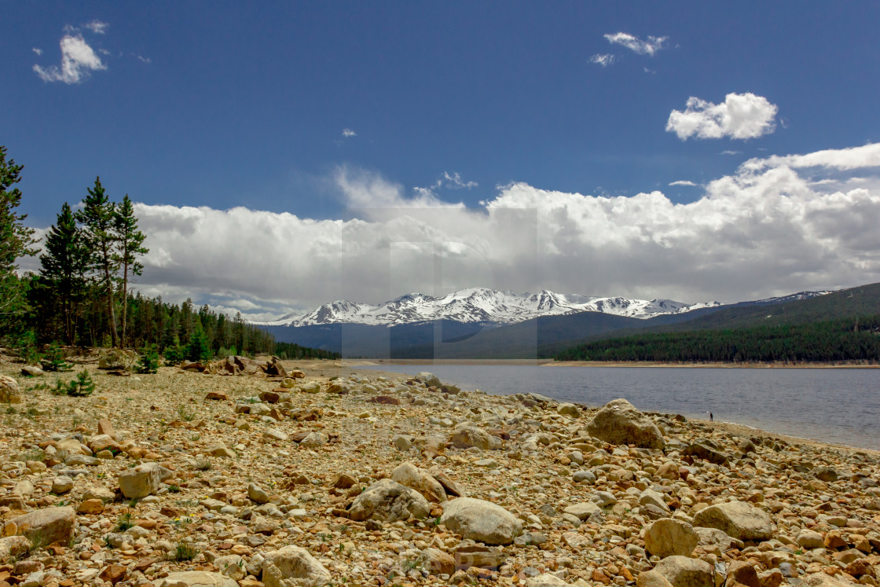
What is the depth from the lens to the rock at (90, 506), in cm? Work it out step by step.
Edge pixels: (78, 506), (104, 506)
Physical span parallel to the image plane ~ 36.6 cm
Span in pixels = 104 - 78 = 26 px
Focal length ~ 450 px
Depth = focal length * physical span / span in pixels = 450 * 36.6 / 26 = 633.5 cm
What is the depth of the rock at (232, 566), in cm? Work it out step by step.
Edge pixels: (213, 562), (246, 562)
Physical span parallel to the image plane ~ 37.6 cm
Span in pixels = 246 - 213 = 33 px
Depth = focal length * physical span / span in pixels = 450 * 37.6 / 33 = 512.7 cm
